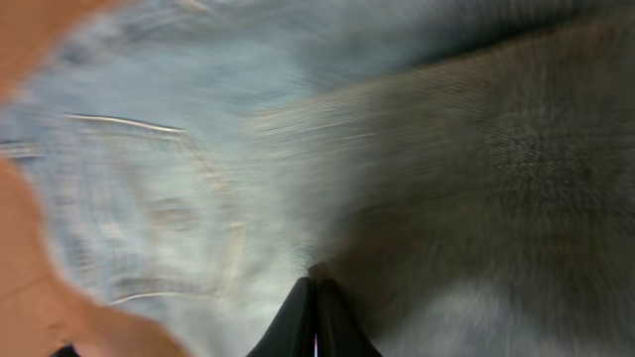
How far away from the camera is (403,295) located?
129mm

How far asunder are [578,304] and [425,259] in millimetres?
46

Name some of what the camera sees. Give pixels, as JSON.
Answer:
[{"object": "denim", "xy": [149, 198]}]

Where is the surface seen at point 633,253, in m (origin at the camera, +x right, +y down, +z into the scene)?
(0.086, 0.021, 0.086)

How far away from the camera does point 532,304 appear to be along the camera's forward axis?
10.3cm

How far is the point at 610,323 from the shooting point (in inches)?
3.66

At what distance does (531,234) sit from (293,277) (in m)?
0.107

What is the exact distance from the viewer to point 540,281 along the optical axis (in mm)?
100

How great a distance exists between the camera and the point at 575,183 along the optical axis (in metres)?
0.088

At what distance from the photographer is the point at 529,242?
0.099 m

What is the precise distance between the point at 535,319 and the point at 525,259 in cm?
2.1

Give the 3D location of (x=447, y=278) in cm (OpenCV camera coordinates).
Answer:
(4.8, 3.7, 11.6)

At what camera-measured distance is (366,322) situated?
0.469ft

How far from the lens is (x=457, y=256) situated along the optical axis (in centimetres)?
11.2
